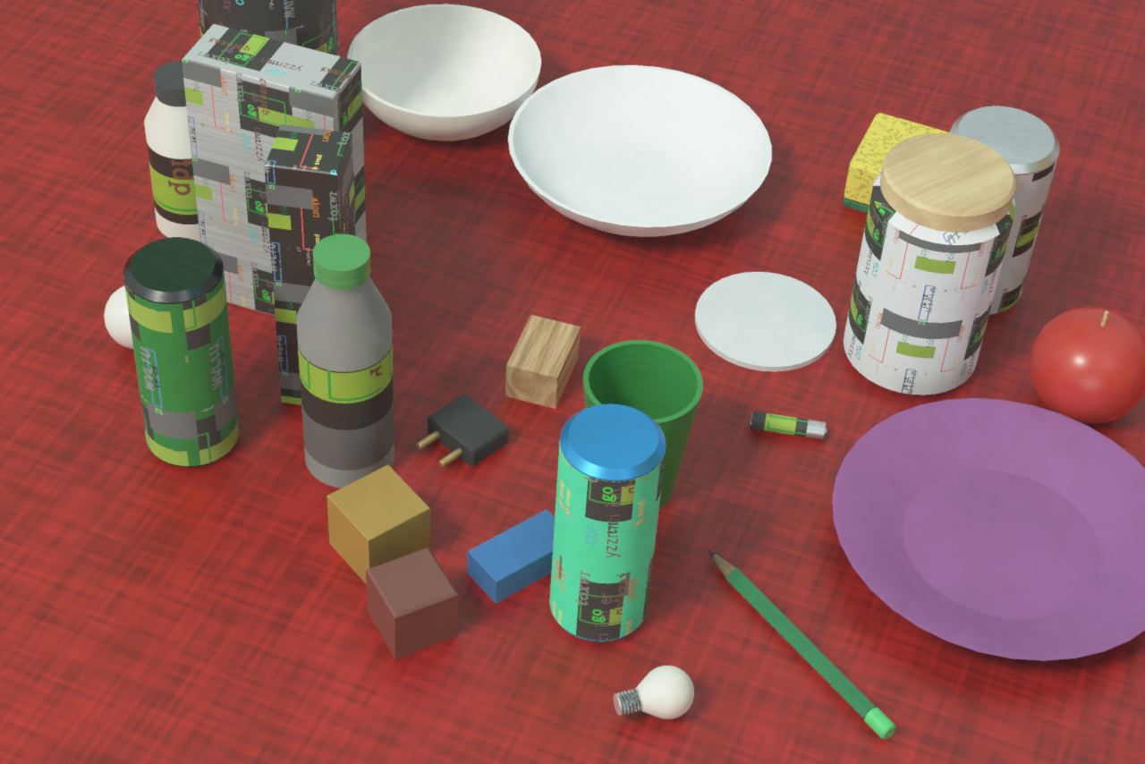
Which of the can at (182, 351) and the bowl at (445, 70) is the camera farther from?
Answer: the bowl
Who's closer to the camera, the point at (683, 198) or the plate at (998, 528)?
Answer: the plate at (998, 528)
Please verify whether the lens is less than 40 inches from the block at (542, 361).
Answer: no
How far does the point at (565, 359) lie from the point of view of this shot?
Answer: around 47.4 inches
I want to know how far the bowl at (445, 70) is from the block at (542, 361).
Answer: around 12.8 inches
